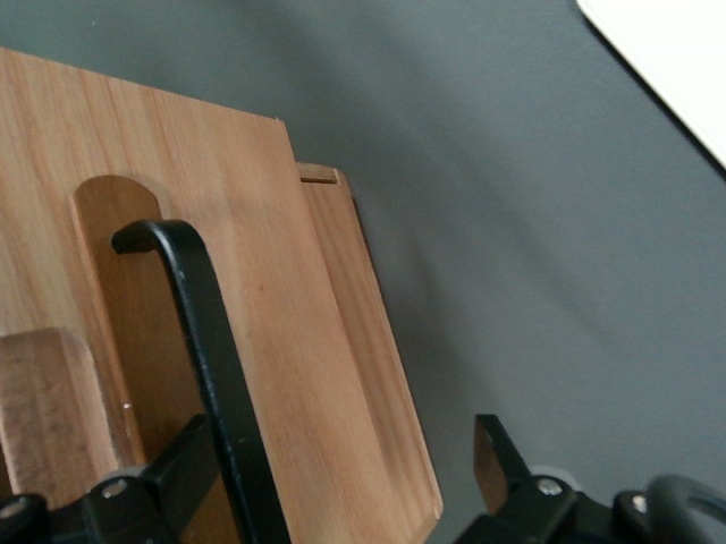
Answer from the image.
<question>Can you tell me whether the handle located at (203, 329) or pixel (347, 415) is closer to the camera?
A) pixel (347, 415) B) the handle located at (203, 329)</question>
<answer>B)</answer>
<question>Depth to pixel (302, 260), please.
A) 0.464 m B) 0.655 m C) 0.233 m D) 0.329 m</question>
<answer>C)</answer>
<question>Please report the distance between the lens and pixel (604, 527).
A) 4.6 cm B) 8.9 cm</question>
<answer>B)</answer>
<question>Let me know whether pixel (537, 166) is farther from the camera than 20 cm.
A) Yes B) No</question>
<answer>A)</answer>
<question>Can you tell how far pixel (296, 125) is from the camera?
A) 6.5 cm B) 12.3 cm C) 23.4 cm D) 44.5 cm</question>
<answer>D)</answer>
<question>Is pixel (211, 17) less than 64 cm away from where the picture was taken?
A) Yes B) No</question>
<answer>A)</answer>
